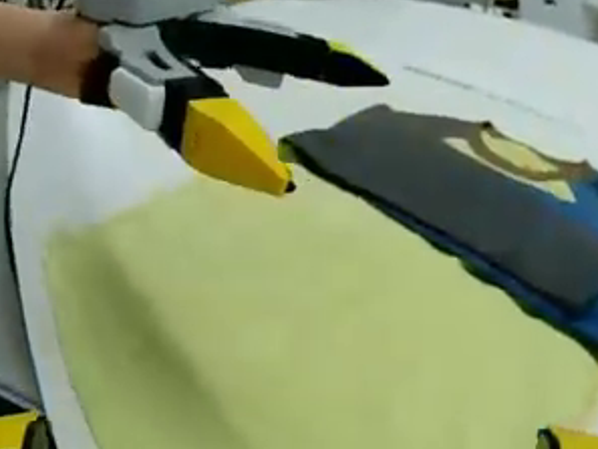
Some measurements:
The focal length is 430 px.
Operator: Tell me the distance from the camera to the spot at (x=135, y=377). Tell me briefly.
Robot: About 220 millimetres from the camera.
Operator: What's the z-distance of the spot at (x=588, y=250) from the camera? Tell me briefly.
Robot: Around 259 millimetres.
Operator: From this vantage point, how far off is the spot at (x=439, y=311)? Tell me briefly.
Robot: About 242 millimetres.
Operator: distance from camera to the spot at (x=401, y=172)? Answer in a sentence.
Robot: It's about 362 millimetres away.
Operator: How far into the scene is the spot at (x=150, y=119), counting from the camera? Tell me briefly.
Robot: Maybe 166 millimetres.
Operator: Depth of the spot at (x=25, y=45) from the viewer? Tell me briefly.
Robot: Maybe 209 millimetres.
Operator: what depth is the spot at (x=268, y=307) at
Answer in a sentence.
Robot: I'd estimate 257 millimetres.
